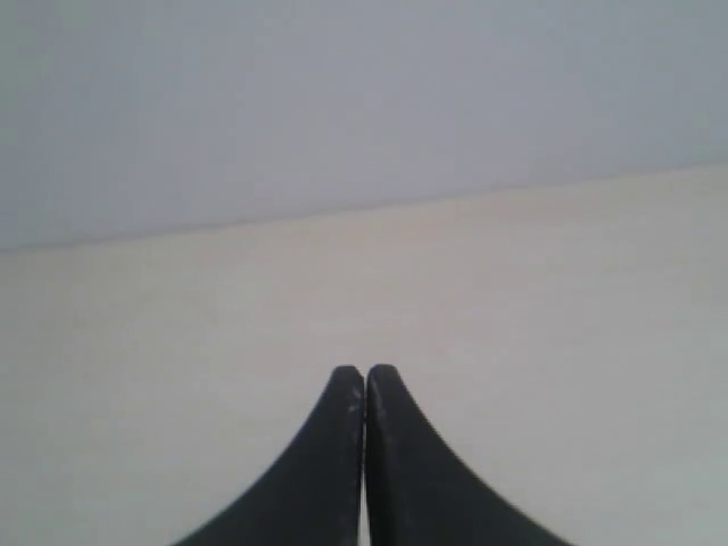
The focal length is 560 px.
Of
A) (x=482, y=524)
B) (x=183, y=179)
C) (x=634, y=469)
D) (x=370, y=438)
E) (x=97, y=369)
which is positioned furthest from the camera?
(x=183, y=179)

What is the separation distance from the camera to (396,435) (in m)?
0.088

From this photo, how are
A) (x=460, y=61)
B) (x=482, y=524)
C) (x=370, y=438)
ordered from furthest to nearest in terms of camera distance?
(x=460, y=61), (x=370, y=438), (x=482, y=524)

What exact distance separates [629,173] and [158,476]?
0.441 metres

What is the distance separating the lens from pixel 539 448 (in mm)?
348

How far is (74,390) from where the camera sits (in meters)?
0.434

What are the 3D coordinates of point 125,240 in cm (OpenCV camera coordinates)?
(-22.6, -1.1, 53.8)

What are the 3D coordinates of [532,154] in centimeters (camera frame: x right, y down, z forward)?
(14.3, -8.2, 47.1)

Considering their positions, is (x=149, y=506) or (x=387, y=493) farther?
(x=149, y=506)

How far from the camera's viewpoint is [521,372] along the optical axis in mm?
384

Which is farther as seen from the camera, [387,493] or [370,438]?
[370,438]

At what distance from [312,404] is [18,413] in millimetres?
228

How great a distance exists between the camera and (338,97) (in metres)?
0.428

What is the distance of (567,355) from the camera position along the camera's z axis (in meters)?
0.387

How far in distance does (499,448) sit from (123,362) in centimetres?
29.1

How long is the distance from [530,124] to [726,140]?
0.540 ft

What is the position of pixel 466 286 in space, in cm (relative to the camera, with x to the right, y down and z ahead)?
(8.2, 2.7, 43.8)

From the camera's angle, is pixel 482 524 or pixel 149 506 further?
pixel 149 506

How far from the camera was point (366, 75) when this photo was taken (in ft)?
1.352

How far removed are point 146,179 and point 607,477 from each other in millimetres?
421

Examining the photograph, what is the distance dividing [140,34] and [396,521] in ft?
1.324

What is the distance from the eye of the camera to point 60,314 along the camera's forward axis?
48.9 centimetres

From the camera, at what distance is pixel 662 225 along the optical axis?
1.466 feet
